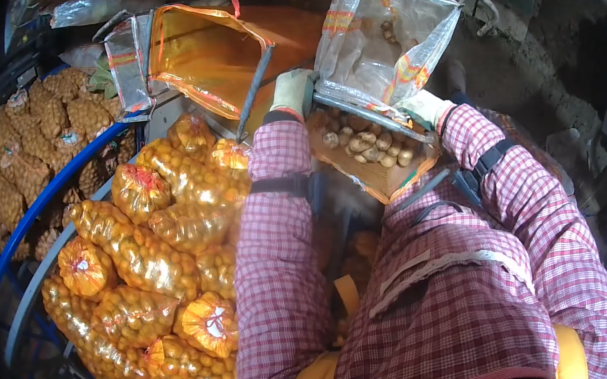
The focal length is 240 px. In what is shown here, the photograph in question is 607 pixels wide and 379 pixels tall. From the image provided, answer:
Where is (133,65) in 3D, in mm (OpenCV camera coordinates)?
(-532, -382, 530)

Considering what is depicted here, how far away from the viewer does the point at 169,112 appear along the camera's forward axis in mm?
1374

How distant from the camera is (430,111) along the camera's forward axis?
35.4 cm

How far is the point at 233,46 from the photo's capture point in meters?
0.744

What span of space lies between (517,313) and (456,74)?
96.7 cm

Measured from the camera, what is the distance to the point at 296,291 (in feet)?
0.867

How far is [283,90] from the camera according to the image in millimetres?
366

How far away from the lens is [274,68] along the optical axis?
50.6 centimetres

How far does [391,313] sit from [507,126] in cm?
98.7

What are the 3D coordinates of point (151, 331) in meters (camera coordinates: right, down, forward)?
(-0.561, 0.505, 0.625)

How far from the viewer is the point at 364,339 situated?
173 mm

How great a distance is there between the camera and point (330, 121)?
561mm

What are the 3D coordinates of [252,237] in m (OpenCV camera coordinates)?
(-0.069, 0.064, 0.314)

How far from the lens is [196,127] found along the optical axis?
3.683 feet

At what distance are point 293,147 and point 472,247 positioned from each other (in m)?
0.262

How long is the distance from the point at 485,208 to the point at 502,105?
33.09 inches

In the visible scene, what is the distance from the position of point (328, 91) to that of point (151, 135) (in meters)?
1.694

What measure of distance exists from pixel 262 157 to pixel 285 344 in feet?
0.810
